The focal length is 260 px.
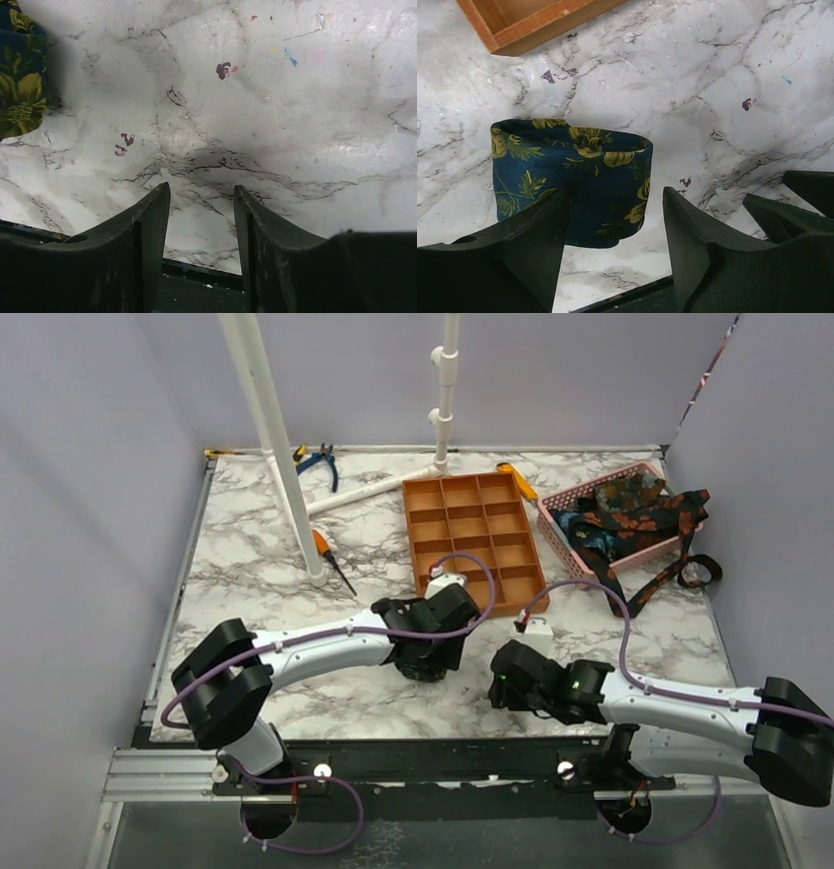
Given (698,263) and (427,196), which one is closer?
(698,263)

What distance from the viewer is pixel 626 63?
7.08 inches

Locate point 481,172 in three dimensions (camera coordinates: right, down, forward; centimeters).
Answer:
(-11.1, 1.0, 19.2)

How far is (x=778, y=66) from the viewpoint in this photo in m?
0.20

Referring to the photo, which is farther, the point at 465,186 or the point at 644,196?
the point at 465,186

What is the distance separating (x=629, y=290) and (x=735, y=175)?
0.15 m

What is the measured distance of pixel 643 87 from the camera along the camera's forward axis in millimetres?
187

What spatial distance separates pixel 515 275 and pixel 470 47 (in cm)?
15.4

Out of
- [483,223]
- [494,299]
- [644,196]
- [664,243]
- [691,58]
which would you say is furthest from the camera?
[664,243]

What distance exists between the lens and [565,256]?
0.748 feet

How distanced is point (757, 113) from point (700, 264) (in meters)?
0.17

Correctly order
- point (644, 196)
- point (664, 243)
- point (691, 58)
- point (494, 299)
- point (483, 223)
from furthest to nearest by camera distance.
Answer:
1. point (664, 243)
2. point (483, 223)
3. point (691, 58)
4. point (644, 196)
5. point (494, 299)

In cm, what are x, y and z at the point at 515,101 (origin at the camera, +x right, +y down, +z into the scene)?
(-7.9, -4.0, 17.8)

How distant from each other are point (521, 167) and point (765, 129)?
7.50 inches

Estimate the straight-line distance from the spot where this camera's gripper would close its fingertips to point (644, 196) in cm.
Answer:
2.0

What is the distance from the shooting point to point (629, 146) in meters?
0.17

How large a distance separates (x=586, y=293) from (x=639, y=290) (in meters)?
0.05

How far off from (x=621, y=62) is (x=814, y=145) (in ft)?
0.60

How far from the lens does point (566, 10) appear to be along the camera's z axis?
122mm

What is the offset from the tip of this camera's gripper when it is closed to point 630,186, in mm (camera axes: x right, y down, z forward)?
(9, -3, 1)

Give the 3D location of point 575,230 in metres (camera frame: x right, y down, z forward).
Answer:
(-0.031, 0.042, 0.153)

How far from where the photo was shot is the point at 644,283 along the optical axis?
251mm

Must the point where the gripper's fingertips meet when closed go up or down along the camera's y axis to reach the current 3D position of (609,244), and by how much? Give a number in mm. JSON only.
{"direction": "down", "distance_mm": 35}

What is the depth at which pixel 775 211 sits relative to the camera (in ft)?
0.56

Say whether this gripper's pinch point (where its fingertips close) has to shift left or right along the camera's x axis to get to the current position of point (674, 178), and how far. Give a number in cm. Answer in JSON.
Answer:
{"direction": "right", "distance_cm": 4.6}

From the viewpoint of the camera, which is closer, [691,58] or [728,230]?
[728,230]

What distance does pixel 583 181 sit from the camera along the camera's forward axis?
0.14 meters
